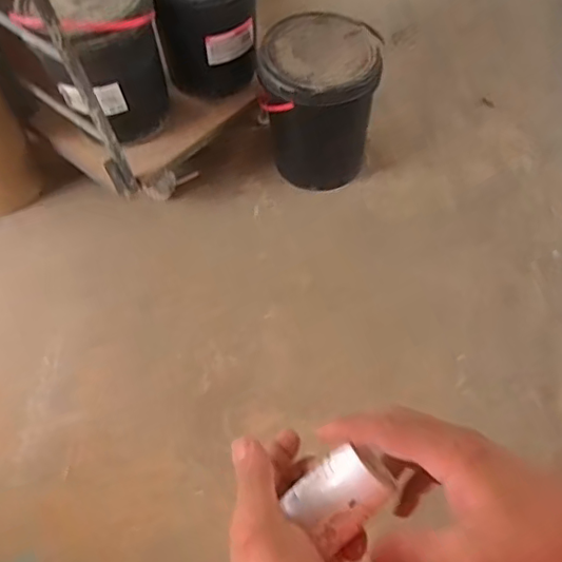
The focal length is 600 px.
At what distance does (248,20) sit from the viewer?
150.6 centimetres

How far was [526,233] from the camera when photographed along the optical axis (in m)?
1.361

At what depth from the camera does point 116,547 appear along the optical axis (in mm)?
1293

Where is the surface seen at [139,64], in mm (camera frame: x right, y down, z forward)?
(-352, -539, 1494)

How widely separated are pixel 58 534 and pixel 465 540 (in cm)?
121.9

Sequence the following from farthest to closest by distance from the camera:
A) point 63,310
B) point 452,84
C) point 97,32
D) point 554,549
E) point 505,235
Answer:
point 452,84 > point 63,310 > point 505,235 > point 97,32 > point 554,549

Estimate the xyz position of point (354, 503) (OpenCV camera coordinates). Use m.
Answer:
(0.041, 0.124, 0.335)

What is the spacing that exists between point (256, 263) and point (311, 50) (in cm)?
56.0

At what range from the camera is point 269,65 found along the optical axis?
56.61 inches

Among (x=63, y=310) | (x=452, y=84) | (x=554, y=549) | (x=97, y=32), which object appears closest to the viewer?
(x=554, y=549)

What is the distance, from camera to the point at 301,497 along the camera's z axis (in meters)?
0.349

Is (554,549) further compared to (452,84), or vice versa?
(452,84)

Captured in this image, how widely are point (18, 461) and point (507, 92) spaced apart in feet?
5.059

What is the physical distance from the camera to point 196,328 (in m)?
1.546

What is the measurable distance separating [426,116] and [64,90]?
3.336ft

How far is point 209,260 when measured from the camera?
1629mm

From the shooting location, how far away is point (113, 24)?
50.57 inches

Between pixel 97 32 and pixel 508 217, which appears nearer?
pixel 97 32

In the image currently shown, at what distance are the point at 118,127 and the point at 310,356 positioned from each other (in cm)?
74.4

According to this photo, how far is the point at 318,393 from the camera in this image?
1.459 m

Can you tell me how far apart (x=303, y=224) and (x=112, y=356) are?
2.007 feet

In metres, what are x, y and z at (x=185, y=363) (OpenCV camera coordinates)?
(-0.238, 0.204, 1.494)

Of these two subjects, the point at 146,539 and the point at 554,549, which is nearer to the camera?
the point at 554,549
